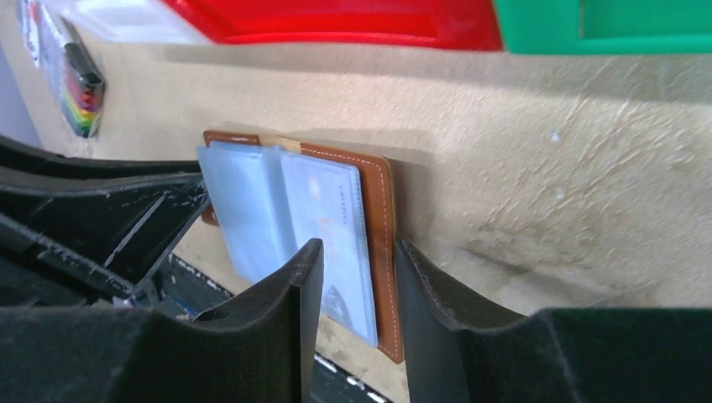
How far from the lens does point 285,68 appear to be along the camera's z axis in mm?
176

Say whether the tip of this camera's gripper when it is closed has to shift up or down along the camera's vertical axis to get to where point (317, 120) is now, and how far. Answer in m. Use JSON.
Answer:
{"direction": "up", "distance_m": 0.057}

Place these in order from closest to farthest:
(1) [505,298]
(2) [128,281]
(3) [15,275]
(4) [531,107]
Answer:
(4) [531,107] < (1) [505,298] < (3) [15,275] < (2) [128,281]

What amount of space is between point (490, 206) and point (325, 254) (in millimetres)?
92

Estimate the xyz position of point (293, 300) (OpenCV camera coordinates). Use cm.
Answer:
(-1.7, 2.2, 8.7)

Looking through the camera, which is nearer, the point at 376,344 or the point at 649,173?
the point at 649,173

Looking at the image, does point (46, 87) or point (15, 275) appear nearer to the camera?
point (15, 275)

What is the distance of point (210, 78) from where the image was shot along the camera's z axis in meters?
0.218

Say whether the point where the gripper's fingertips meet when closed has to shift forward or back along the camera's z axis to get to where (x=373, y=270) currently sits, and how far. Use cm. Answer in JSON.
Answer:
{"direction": "forward", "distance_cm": 2.6}

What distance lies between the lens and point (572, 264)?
0.126 metres

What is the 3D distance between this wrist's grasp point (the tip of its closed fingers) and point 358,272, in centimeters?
3.4

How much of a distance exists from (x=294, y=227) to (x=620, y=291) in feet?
0.494

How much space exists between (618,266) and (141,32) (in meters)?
0.230

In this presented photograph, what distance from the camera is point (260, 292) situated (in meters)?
0.089

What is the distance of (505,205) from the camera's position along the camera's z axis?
133 mm

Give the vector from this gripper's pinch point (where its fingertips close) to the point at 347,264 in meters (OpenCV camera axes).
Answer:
(-0.006, 0.013, 0.033)

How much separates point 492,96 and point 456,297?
0.237ft

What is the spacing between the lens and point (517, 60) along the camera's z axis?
11.3 cm

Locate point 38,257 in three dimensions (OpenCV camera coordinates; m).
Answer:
(-0.158, 0.024, 0.175)

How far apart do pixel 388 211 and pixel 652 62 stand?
0.096 m

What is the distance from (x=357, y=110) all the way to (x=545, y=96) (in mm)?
76

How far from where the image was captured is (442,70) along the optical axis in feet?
0.423

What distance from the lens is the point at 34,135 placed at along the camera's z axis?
57.2 cm

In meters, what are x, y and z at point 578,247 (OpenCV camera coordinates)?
(0.073, 0.013, 0.122)

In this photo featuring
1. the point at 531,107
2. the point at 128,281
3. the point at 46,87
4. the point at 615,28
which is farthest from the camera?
the point at 46,87

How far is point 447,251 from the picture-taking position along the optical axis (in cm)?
15.7

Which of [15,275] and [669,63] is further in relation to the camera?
[15,275]
